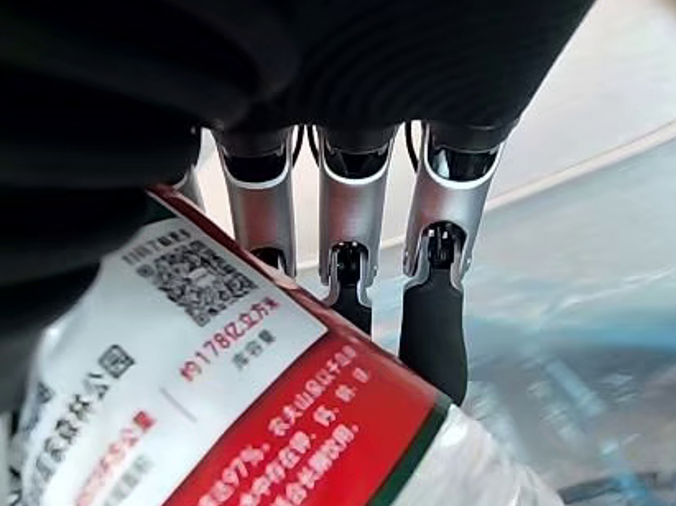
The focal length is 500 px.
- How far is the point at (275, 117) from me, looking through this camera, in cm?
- 8.1 centimetres
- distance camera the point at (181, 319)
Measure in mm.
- 77 millimetres
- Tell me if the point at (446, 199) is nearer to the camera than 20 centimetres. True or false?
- true
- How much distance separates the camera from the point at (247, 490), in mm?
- 67 millimetres
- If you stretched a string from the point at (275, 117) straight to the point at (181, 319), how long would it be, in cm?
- 3.6 centimetres
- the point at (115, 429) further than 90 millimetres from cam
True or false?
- false
